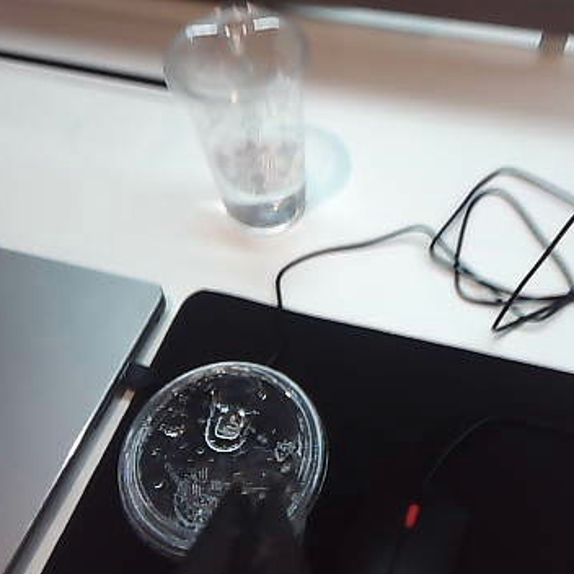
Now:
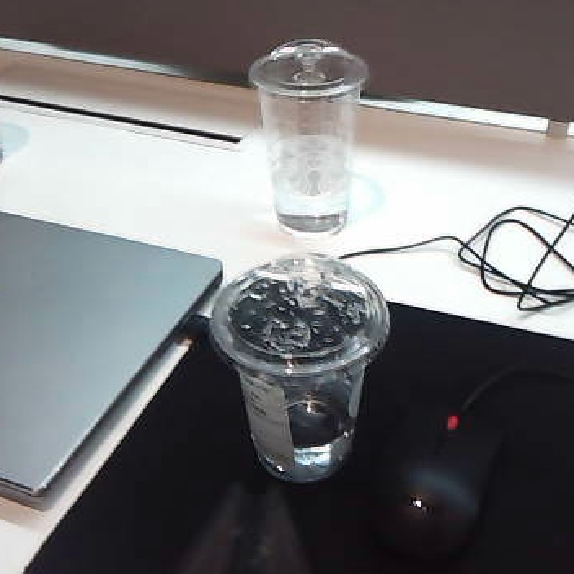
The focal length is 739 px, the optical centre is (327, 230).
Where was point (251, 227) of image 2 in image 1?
[198, 219]
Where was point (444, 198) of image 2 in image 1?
[417, 161]
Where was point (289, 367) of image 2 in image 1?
hidden
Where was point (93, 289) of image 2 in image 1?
[20, 338]
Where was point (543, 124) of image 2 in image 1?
[536, 39]
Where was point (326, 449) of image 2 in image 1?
hidden
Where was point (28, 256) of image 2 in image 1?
out of view
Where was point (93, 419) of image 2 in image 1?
[25, 526]
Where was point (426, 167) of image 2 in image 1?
[398, 114]
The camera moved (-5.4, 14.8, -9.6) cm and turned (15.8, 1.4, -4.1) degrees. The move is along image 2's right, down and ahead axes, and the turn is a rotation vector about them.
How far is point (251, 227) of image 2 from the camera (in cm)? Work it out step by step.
In image 1: (198, 219)
Lens distortion: small
With the camera's turn undone = (198, 219) rotated by (-15.8, -1.4, 4.1) degrees = (168, 417)
Parallax in y = 417 - 227 = 190 px
Pixels from centre = 417 - 230 = 187 px
Depth = (focal length * move down - pixels from centre * move ahead) / parallax = (739 * 14.8 - 187 * (-9.6)) / 190 = (10937.2 - (-1795.2)) / 190 = 12732.4 / 190 = 67.0 cm
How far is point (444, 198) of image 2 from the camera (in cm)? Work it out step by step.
In image 1: (417, 161)
Lens distortion: small
With the camera's turn undone = (417, 161) rotated by (-15.8, -1.4, 4.1) degrees = (397, 372)
Parallax in y = 372 - 198 = 174 px
Pixels from centre = 372 - 230 = 142 px
Depth = (focal length * move down - pixels from centre * move ahead) / parallax = (739 * 14.8 - 142 * (-9.6)) / 174 = (10937.2 - (-1363.2)) / 174 = 12300.4 / 174 = 70.7 cm
